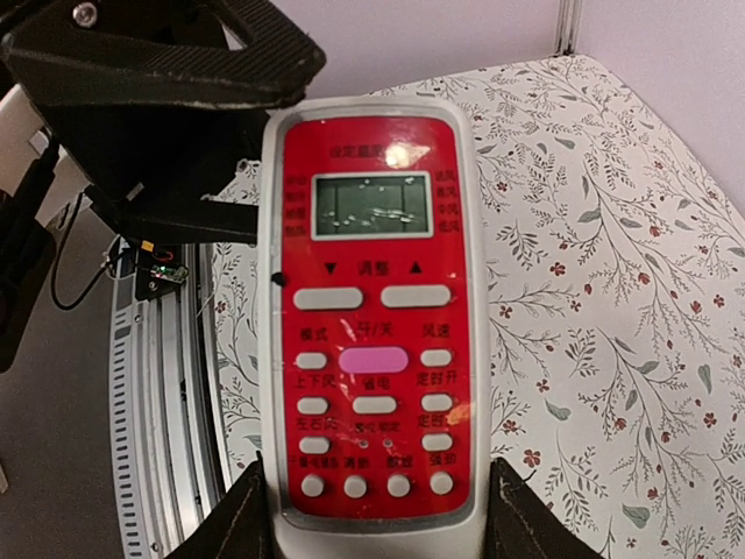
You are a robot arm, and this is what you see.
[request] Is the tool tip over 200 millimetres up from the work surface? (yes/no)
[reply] yes
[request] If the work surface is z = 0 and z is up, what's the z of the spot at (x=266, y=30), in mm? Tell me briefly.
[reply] It's 330 millimetres up.
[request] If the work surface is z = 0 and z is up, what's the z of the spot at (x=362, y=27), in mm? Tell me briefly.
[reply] It's 92 millimetres up.
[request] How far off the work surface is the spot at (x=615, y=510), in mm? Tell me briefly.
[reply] It's 0 millimetres up.
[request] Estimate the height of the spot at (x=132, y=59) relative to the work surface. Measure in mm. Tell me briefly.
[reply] Its height is 337 millimetres.
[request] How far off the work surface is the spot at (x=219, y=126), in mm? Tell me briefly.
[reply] It's 282 millimetres up.
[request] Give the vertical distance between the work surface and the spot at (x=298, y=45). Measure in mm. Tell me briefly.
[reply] Its height is 328 millimetres.
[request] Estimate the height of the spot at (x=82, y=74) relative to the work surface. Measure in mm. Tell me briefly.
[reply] Its height is 339 millimetres.
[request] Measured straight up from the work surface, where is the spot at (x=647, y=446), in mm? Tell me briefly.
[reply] It's 0 millimetres up.
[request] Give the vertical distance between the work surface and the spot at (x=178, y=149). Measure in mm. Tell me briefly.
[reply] Its height is 283 millimetres.
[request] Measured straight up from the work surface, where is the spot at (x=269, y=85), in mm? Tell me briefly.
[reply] It's 326 millimetres up.
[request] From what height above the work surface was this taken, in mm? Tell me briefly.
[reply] The camera is at 361 millimetres.
